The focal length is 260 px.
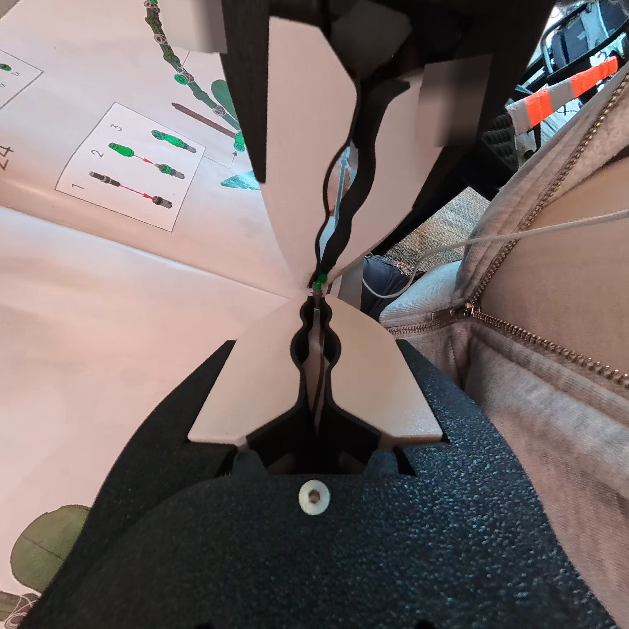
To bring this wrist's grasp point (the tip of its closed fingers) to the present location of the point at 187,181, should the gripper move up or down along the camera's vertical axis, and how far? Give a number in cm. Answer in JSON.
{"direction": "up", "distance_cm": 5.8}

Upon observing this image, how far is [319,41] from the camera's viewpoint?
70 mm

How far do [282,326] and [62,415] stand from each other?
8.2 cm

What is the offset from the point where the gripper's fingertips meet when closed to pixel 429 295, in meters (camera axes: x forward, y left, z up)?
(0.054, -0.087, 0.006)

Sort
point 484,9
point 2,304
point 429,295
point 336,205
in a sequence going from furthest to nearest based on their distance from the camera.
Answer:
point 429,295
point 336,205
point 2,304
point 484,9

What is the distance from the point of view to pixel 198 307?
12.1 cm

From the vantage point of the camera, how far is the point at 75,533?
8.6 centimetres

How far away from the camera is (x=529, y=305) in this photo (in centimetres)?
12.5

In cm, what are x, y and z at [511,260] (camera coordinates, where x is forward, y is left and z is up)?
(14.0, -10.4, 2.8)

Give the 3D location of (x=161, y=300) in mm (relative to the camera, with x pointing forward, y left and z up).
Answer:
(115, 67, 6)

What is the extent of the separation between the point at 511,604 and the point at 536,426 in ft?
0.294

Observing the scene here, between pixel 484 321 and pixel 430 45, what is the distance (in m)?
0.122

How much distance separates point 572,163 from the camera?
0.438 ft

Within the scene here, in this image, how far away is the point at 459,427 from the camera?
0.065m

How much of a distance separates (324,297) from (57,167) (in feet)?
0.405

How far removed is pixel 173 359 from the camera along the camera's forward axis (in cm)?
11.1

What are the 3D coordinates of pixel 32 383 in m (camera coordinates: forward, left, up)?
(0.090, 0.097, -0.024)

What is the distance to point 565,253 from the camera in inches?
4.75

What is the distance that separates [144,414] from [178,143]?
0.430ft

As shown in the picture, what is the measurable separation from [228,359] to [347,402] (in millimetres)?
41

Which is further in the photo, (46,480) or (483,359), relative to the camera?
(483,359)

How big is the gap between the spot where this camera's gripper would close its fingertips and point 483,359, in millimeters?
94

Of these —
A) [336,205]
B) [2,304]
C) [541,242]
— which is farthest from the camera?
[336,205]

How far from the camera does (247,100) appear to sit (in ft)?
0.252

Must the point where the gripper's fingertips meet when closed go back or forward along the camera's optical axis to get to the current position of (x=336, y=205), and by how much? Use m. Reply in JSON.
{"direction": "forward", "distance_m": 0.028}

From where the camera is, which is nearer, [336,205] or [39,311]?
[39,311]

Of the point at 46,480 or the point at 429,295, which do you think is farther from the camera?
the point at 429,295
